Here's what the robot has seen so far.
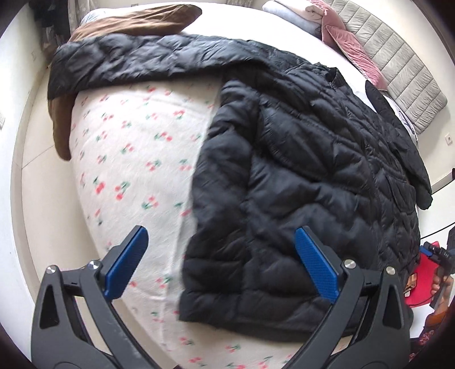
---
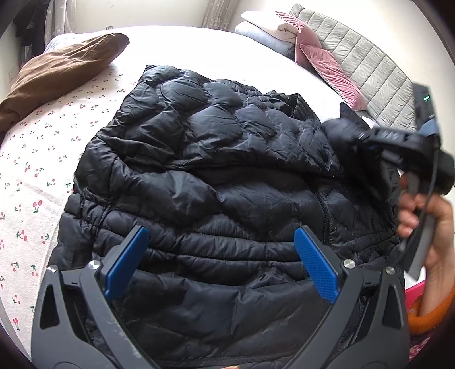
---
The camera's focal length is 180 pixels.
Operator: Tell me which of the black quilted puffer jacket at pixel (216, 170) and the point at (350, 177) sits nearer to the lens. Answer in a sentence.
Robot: The black quilted puffer jacket at pixel (216, 170) is nearer.
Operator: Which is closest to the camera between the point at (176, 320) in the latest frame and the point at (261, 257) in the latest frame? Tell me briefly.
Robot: Going with the point at (176, 320) in the latest frame.
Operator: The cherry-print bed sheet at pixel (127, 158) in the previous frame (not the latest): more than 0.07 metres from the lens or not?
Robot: yes
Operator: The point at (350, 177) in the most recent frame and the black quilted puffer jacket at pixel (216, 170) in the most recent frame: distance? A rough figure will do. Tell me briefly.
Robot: Straight line: 0.26 metres.
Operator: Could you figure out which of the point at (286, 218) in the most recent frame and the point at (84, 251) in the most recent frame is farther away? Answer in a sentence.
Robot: The farther one is the point at (286, 218) in the most recent frame.
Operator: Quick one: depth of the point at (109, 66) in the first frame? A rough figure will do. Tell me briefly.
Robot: Estimated at 0.18 metres.
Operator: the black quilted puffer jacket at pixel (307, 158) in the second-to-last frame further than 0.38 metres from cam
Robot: no
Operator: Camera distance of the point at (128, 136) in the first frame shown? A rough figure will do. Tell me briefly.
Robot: Estimated at 0.16 metres.
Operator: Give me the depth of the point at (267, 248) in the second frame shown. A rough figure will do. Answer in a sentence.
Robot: It's roughly 0.15 metres from the lens.
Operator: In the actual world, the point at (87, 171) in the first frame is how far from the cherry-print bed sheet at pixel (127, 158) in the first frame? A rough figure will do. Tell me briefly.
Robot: 0.04 metres
